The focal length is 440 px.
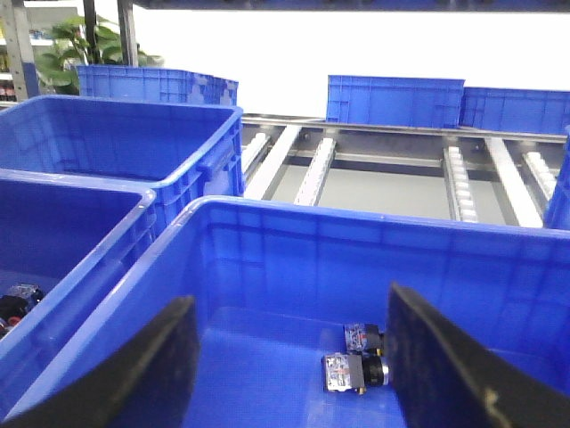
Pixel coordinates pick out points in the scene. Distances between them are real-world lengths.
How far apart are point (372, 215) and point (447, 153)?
666mm

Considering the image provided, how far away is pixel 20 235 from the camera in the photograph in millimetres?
598

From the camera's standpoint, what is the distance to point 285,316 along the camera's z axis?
557 millimetres

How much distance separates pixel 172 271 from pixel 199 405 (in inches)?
5.56

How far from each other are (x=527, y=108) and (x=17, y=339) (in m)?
1.740

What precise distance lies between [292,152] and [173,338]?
1.013m

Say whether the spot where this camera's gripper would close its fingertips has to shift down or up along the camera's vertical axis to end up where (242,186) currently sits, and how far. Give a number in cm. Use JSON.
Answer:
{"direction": "up", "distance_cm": 6.4}

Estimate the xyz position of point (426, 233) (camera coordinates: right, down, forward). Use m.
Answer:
(0.147, 0.030, 0.450)

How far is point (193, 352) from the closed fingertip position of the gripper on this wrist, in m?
0.027

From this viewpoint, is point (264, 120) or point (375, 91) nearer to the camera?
point (264, 120)

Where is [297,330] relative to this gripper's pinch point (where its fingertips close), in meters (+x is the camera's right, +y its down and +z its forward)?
(0.016, 0.123, 0.421)

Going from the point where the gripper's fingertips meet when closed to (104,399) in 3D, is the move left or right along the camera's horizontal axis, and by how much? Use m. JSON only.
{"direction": "left", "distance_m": 0.031}

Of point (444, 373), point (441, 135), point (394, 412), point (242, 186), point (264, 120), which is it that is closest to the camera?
point (444, 373)

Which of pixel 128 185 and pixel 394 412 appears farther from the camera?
pixel 128 185

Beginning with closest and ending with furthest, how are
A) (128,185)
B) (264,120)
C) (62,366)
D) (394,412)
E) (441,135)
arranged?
(62,366), (394,412), (128,185), (441,135), (264,120)

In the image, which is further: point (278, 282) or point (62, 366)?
point (278, 282)

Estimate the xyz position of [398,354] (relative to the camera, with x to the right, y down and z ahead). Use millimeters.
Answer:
(28, 36, 107)

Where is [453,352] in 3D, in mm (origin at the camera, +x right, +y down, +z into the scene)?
(31, 27, 81)

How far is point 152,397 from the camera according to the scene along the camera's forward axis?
3.33 inches

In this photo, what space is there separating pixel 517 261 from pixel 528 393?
42.6 centimetres

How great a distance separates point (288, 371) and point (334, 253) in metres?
0.140

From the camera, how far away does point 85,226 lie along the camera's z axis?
56.1cm

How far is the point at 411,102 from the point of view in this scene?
139.6cm

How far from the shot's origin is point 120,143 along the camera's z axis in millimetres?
873

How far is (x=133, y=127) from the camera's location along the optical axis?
849mm

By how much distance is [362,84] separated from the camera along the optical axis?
1.410 metres

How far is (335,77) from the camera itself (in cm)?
142.1
